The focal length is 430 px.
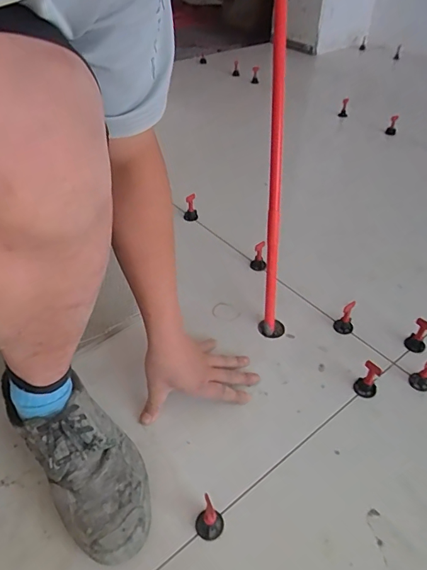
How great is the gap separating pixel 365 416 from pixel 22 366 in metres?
0.42

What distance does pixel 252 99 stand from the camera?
1.51m

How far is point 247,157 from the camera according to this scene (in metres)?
1.56

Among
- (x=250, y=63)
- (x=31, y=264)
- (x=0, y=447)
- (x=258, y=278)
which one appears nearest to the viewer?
(x=31, y=264)

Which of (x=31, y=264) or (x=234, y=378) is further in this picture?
(x=234, y=378)

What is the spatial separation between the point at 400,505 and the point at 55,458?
38.2cm

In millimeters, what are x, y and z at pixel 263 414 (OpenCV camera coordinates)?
(67, 173, 580)

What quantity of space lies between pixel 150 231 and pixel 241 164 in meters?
1.22

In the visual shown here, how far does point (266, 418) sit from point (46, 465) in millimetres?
272

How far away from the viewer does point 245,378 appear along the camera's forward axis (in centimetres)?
60.8

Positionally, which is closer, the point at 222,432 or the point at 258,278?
the point at 222,432

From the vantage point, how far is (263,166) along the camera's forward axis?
1.50m

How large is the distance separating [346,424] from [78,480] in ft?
1.08

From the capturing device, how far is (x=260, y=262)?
789 mm

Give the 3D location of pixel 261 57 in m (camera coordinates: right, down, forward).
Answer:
(0.164, -0.786, 1.501)

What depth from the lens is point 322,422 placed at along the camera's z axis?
56.5 centimetres

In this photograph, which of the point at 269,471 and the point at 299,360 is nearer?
the point at 269,471

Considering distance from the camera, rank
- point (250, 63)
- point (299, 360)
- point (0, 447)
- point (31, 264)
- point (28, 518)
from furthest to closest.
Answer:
point (250, 63)
point (299, 360)
point (0, 447)
point (28, 518)
point (31, 264)

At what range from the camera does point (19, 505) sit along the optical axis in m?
0.49

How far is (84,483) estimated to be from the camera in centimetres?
45.9

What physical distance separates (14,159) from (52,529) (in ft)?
1.42

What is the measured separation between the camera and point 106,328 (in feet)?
2.21

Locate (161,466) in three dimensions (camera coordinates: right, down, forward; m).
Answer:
(-0.063, 0.218, 0.524)
